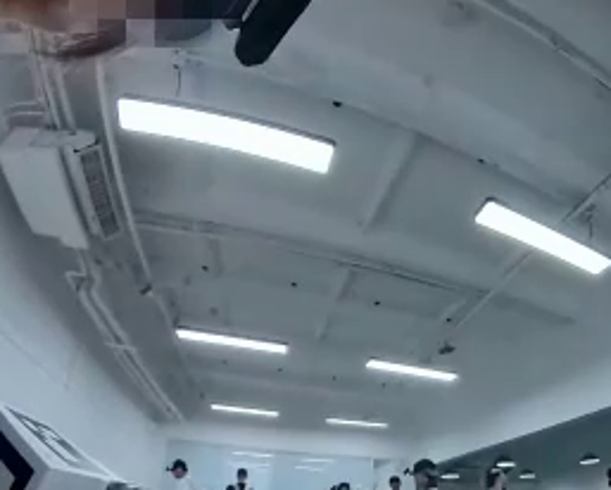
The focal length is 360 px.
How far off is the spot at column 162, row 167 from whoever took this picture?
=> 10.8 feet
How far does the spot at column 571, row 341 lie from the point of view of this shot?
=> 11.6 feet
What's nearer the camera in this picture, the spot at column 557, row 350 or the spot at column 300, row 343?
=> The spot at column 557, row 350
